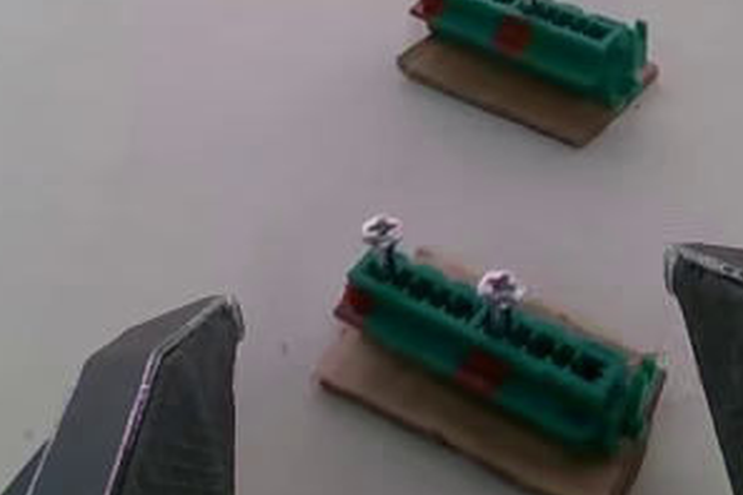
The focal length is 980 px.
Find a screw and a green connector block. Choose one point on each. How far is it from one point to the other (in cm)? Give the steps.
Screw: pixel (501, 293), depth ≈ 14.1 cm
Green connector block: pixel (541, 371), depth ≈ 13.4 cm
Difference in the image plane ≈ 1.1 cm
Depth difference = 14.1 − 13.4 = 0.7 cm
Straight-line distance = √(difference in the image plane² + depth difference²) = √(1.1² + 0.7²) = 1.3 cm
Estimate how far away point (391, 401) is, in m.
0.147
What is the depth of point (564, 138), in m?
0.183
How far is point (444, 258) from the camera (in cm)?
16.8
